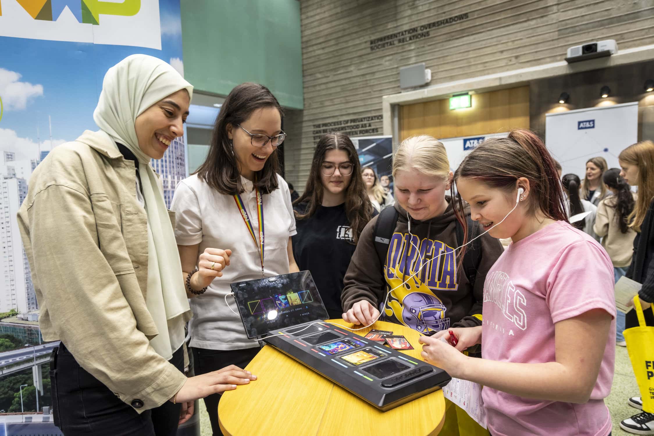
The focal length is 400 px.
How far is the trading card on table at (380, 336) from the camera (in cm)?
130.4
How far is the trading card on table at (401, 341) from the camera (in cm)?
124.7
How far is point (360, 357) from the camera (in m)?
1.076
